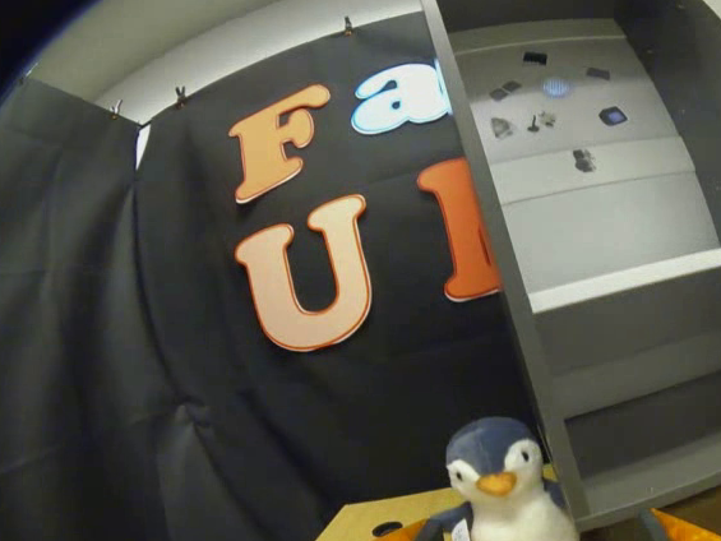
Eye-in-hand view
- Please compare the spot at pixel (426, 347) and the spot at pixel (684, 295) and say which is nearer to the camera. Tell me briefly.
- Closer: the spot at pixel (684, 295)
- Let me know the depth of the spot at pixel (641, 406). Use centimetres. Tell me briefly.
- Around 44 cm.
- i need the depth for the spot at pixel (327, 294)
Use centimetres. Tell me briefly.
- Its depth is about 88 cm.
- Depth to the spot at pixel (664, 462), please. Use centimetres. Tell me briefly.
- Approximately 27 cm.
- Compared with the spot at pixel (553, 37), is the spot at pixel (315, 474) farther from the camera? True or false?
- true
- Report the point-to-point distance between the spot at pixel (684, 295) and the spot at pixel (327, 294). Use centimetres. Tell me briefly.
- 68 cm or so.
